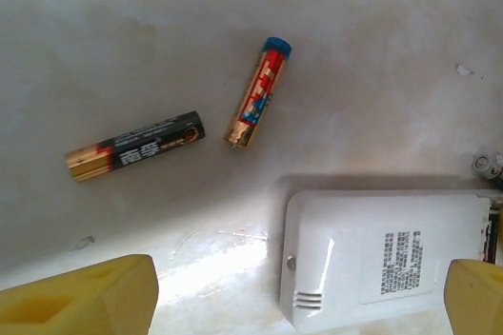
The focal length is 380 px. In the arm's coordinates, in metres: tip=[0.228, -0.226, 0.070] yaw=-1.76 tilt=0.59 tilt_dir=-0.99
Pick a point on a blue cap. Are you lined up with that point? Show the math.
Blue cap: at (278, 45)
Where the gripper would land: (237, 220)
Error right in the picture ~ 0.012 m
Error up in the picture ~ 0.065 m
Picture right, in the arm's axes = (cos(yaw), sin(yaw)) = (cos(-1.76), sin(-1.76)) = (-0.188, -0.982)
Picture up, in the arm's axes = (-sin(yaw), cos(yaw)) = (0.982, -0.188)
Move = error right * picture right + error up * picture up = 0.012 * (-0.188, -0.982) + 0.065 * (0.982, -0.188) = (0.062, -0.024) m
Goal = tip + move = (0.228, -0.226) + (0.062, -0.024) = (0.290, -0.250) m
Length of the move = sqrt(0.062**2 + (-0.024)**2) = 0.066 m
Lined up (within 0.02 m)? 0.066 >= 0.02, so no
